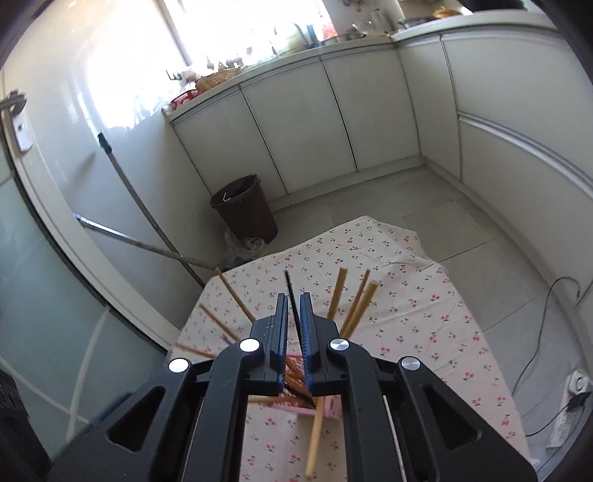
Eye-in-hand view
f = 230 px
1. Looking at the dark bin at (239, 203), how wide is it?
21.7 centimeters.
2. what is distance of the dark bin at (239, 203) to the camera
95.1 centimeters.
